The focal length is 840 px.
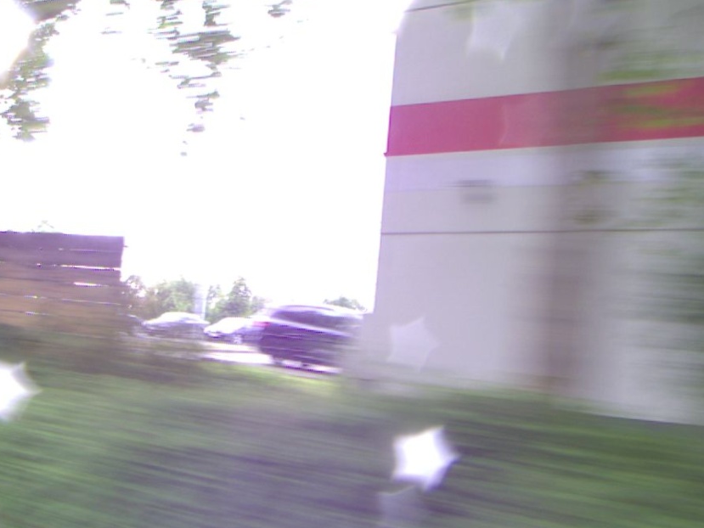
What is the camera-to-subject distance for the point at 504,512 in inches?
173

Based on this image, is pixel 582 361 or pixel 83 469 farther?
pixel 582 361

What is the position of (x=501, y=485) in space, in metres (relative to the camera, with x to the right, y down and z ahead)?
(0.83, 1.19, 4.67)

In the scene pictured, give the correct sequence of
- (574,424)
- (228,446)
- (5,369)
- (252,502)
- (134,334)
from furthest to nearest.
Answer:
1. (5,369)
2. (134,334)
3. (574,424)
4. (228,446)
5. (252,502)

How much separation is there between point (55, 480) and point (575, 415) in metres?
3.54

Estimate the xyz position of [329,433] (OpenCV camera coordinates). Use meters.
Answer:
(-0.13, 0.94, 4.74)

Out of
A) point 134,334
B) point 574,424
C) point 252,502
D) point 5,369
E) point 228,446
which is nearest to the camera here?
point 252,502

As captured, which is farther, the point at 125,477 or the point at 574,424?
the point at 574,424

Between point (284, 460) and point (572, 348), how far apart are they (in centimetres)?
261

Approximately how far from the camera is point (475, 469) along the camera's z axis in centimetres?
475

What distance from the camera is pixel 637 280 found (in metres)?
12.3

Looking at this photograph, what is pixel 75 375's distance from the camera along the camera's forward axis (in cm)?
758

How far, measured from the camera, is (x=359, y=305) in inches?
566

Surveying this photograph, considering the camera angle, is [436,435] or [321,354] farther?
[321,354]

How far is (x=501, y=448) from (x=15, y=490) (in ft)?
9.92

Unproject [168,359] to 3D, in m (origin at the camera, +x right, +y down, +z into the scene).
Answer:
(-1.69, 0.84, 7.57)

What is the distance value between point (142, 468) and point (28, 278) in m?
8.98

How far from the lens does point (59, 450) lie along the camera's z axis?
5.38m

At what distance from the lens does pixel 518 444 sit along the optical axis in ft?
16.7

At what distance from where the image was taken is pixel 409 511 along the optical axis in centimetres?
423

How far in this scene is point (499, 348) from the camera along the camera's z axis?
12965 millimetres

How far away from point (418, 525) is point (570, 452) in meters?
1.44

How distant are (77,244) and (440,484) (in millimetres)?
9359
